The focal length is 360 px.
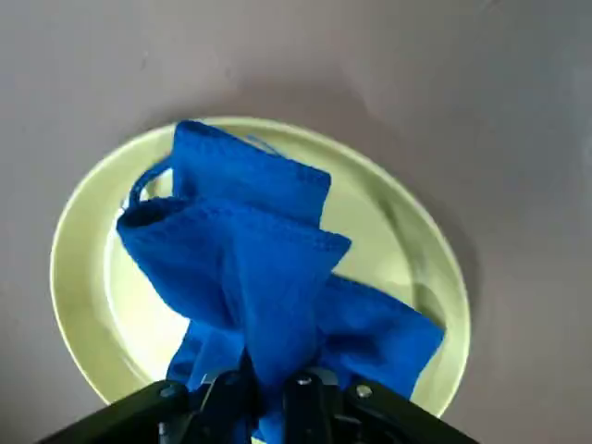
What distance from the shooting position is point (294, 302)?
0.106 meters

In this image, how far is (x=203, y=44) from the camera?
0.135 m

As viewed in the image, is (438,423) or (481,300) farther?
(481,300)

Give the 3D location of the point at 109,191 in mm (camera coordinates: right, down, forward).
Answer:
(-76, -13, 145)

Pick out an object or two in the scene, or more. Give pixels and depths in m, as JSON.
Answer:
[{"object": "blue cloth", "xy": [260, 278], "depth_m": 0.104}]

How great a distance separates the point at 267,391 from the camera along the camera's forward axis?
108mm

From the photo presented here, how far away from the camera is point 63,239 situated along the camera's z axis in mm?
148

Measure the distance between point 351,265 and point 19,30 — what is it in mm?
166

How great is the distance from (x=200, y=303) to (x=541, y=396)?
0.166m

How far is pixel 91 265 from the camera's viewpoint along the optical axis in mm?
162

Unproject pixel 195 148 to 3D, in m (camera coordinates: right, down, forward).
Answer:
(-0.031, -0.023, 0.110)

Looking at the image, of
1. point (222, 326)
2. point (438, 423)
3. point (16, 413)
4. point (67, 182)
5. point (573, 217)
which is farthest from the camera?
point (16, 413)

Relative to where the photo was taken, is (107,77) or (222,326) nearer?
(222,326)

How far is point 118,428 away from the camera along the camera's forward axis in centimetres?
8.7

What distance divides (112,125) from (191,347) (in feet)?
0.323

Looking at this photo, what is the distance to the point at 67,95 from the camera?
0.150m

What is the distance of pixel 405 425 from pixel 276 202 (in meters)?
0.069

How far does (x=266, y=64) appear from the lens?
0.134 metres
